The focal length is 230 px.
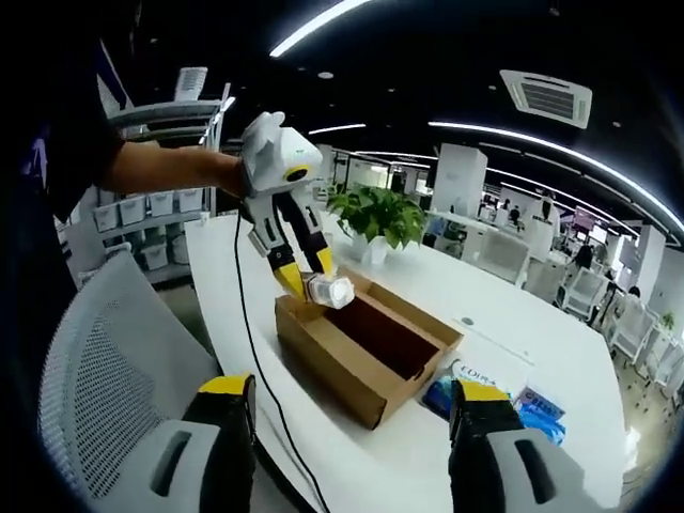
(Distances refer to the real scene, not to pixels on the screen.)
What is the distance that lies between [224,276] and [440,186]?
17.807 ft

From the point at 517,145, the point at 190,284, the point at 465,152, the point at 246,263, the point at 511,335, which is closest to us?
the point at 511,335

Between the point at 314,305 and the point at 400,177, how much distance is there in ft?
19.087

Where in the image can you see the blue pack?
(544, 423)

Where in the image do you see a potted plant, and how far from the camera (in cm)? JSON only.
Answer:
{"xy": [374, 219], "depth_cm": 75.5}

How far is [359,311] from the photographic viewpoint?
1.550 ft

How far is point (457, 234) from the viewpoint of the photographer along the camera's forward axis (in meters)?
4.177

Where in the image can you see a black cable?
(250, 339)

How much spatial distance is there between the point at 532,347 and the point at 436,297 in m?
0.370

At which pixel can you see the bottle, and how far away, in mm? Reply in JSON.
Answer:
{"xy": [329, 291], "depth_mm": 215}

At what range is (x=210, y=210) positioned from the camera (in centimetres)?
173.9

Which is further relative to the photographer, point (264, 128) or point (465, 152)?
point (465, 152)

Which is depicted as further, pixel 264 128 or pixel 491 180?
pixel 491 180

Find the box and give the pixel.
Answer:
(353, 363)

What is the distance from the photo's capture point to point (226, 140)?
196.69 inches

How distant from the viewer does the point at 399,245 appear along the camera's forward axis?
1.225 metres

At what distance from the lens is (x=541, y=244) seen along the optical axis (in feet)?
6.392

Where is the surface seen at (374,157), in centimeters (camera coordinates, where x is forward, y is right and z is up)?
(563.1, 59.9, 325.8)

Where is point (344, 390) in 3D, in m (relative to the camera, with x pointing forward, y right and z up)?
(0.307, -0.012, -0.172)

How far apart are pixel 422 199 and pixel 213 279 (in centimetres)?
562.9

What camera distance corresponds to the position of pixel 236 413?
0.069 meters

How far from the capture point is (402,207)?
789 millimetres
